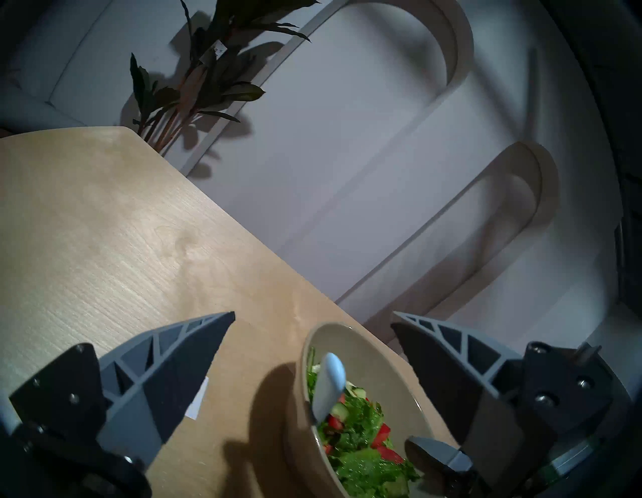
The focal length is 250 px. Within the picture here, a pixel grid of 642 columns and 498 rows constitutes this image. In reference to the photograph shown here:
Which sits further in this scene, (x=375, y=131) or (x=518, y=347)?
(x=518, y=347)

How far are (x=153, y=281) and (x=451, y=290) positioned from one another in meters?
2.196

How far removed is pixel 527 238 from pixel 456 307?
0.793 meters

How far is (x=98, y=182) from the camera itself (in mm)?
272

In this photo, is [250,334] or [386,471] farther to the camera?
[250,334]

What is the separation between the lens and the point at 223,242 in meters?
0.412

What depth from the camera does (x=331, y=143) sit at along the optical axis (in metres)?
1.469

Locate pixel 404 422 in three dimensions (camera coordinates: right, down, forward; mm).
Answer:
(115, 223, 281)

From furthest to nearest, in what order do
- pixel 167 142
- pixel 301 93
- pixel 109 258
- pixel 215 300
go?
pixel 301 93 → pixel 167 142 → pixel 215 300 → pixel 109 258

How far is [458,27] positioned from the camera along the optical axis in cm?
115.8

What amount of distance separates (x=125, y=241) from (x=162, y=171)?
216 mm

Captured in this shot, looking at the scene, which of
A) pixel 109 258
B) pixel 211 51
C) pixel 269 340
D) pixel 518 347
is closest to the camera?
pixel 109 258

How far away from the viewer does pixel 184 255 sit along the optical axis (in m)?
0.317

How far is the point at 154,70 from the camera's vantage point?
1096 mm

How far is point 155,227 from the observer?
1.017 ft

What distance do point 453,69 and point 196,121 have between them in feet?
5.182

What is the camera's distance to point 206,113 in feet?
3.818

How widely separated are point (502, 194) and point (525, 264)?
0.576 meters

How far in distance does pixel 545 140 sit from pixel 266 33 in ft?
6.094

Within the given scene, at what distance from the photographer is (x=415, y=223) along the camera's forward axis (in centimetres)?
152.4

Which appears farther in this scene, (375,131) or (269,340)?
(375,131)

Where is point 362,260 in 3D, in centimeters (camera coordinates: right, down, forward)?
(31.4, 9.1, 161.0)

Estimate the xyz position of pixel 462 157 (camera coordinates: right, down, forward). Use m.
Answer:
(0.888, -0.539, 1.375)
